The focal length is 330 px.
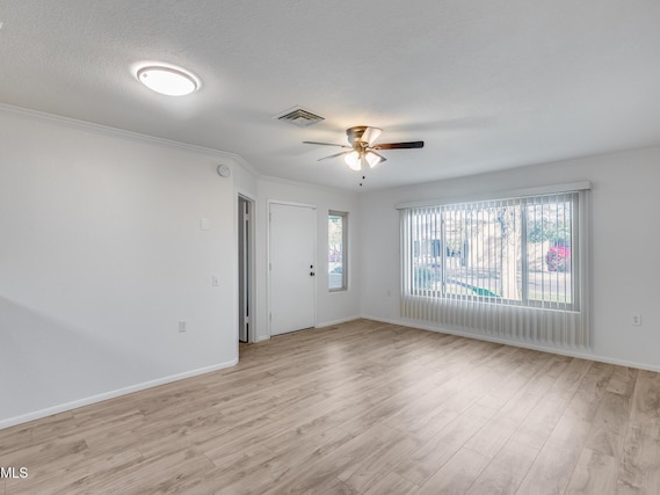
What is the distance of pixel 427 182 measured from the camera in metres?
5.58

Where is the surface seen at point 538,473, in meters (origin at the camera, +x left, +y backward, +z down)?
(-1.28, -2.09, 1.39)

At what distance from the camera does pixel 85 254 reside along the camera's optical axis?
9.45ft

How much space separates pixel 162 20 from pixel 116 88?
36.6 inches

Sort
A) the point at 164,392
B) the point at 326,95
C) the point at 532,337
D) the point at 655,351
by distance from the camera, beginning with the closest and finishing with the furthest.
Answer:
the point at 326,95 → the point at 164,392 → the point at 655,351 → the point at 532,337

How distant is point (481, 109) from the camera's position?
2.72 m

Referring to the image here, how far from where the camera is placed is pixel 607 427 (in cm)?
263

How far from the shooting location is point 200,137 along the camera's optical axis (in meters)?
3.27

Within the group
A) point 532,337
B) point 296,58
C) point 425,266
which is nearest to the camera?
point 296,58

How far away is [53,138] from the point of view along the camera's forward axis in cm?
273

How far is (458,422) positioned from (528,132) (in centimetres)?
274

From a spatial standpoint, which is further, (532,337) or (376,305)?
(376,305)

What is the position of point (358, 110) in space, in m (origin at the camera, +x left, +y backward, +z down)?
(-0.23, -2.69, -1.11)

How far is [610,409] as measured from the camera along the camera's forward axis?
2919 millimetres

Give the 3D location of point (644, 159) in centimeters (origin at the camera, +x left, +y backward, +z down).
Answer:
(-356, -391, -100)

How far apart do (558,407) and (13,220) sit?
4804 millimetres

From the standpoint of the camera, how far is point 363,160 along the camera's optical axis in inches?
130

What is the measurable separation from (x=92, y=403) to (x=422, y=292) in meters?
4.73

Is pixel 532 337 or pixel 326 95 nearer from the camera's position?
pixel 326 95

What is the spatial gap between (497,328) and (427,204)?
2.15 metres

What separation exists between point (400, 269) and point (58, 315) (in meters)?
4.82

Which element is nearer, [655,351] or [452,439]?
[452,439]

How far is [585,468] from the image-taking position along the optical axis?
2.14 metres
